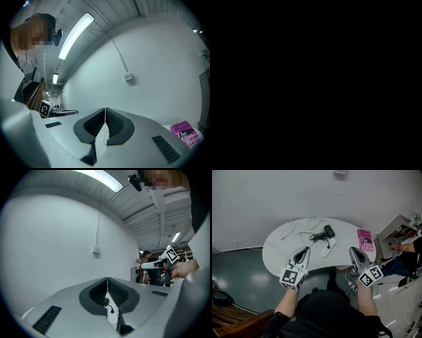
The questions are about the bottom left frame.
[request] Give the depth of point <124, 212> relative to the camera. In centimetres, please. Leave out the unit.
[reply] 118.8
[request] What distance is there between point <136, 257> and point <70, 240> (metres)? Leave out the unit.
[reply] 1.913
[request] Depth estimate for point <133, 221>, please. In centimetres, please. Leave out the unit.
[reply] 124.3
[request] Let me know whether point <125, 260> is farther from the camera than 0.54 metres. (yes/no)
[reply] Yes
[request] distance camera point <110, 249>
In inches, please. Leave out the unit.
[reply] 33.0
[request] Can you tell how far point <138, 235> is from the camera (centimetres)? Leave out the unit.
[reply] 222.9
